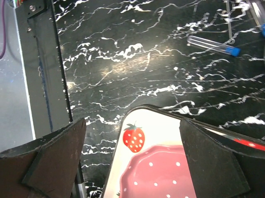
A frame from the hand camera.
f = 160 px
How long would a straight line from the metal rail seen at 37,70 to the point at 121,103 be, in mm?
It's about 256mm.
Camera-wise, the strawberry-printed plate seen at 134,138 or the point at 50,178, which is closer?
The point at 50,178 sits closer.
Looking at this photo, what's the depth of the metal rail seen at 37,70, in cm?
I'd estimate 42.3cm.
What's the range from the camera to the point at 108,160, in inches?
It's 13.9in away.
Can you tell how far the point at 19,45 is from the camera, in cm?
44.9cm.
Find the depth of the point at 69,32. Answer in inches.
That's 15.5in.
